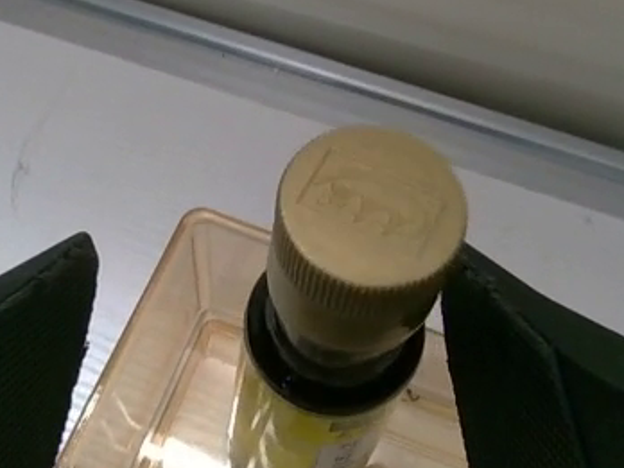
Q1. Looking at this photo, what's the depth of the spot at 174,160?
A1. 28.2 centimetres

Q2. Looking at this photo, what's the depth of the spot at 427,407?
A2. 24.5 centimetres

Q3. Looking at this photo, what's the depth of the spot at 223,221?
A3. 19.8 centimetres

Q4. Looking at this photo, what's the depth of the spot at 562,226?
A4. 28.8 centimetres

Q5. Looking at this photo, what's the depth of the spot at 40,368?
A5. 11.8 centimetres

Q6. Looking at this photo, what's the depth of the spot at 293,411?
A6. 13.7 centimetres

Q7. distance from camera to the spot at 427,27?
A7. 32.1 centimetres

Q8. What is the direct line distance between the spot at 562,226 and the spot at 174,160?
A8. 15.9 centimetres

